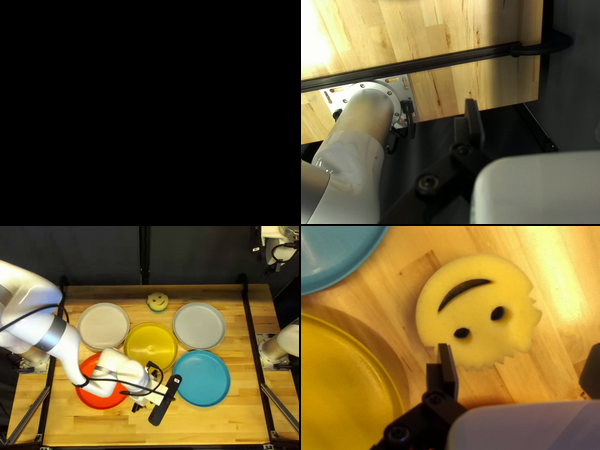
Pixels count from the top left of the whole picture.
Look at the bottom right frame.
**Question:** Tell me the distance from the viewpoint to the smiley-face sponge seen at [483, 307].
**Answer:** Looks like 20.3cm.

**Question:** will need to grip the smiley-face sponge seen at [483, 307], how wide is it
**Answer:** I'd say 9.7cm.

